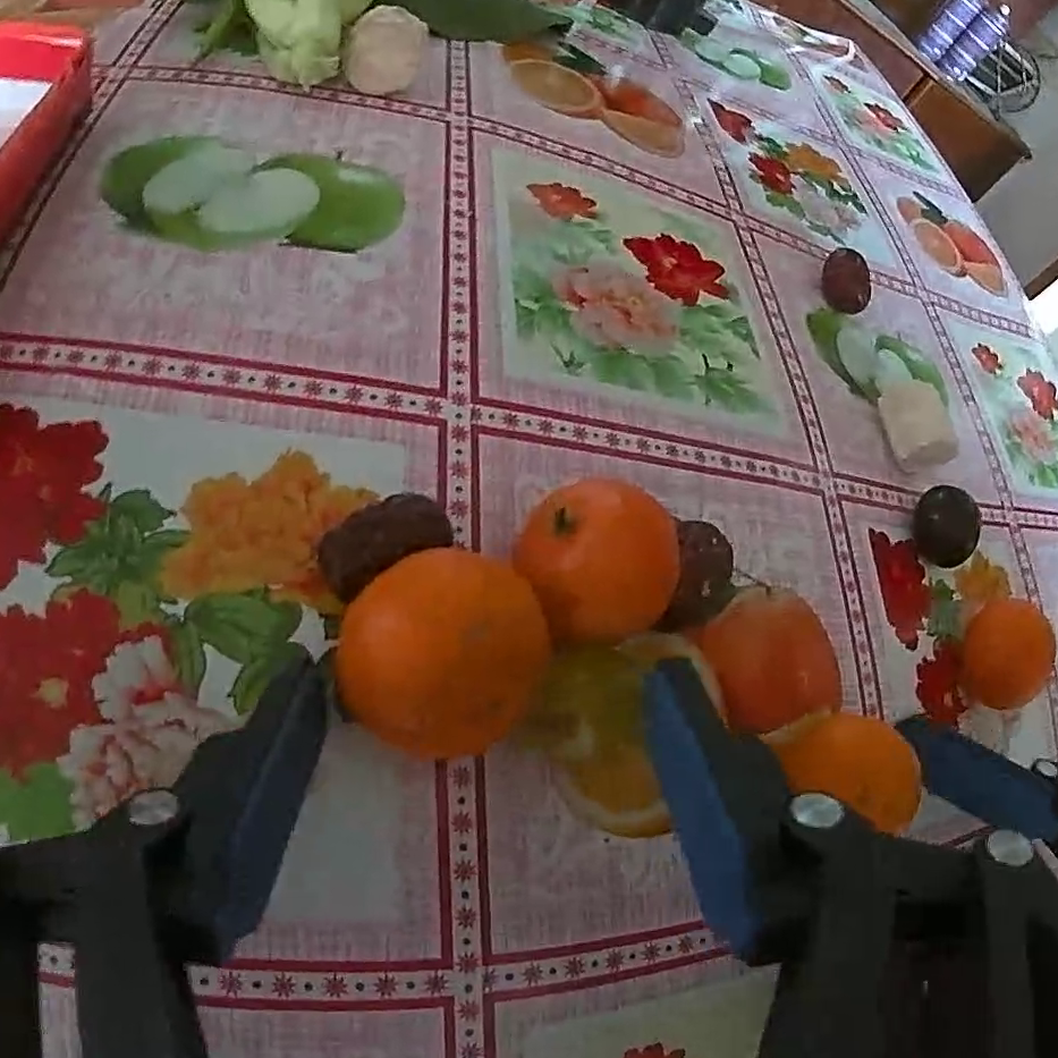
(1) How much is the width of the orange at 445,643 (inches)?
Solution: ~1.3 in
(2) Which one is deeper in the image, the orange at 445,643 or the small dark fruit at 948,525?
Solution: The small dark fruit
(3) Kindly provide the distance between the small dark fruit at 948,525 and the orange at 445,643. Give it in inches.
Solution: ~7.2 in
